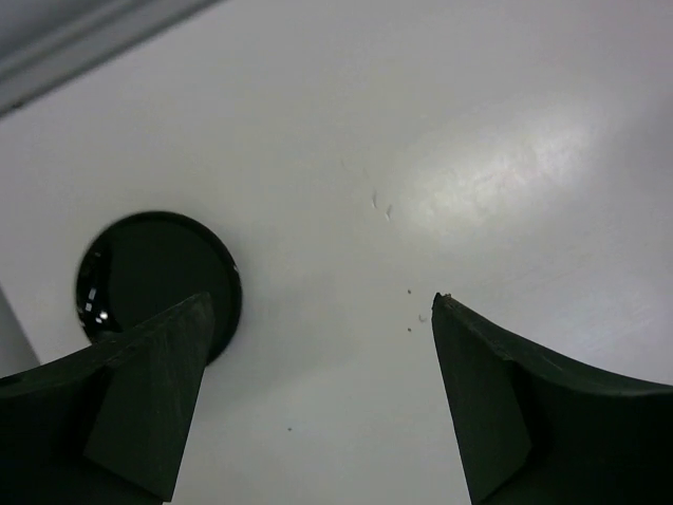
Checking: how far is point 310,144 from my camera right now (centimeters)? About 36.8 cm
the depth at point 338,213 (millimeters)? About 370 mm
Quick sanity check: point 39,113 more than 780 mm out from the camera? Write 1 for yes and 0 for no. 0
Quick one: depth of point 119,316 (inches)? About 14.6 in
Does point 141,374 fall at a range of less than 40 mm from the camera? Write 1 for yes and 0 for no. 0
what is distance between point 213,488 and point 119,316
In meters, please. About 0.184 m
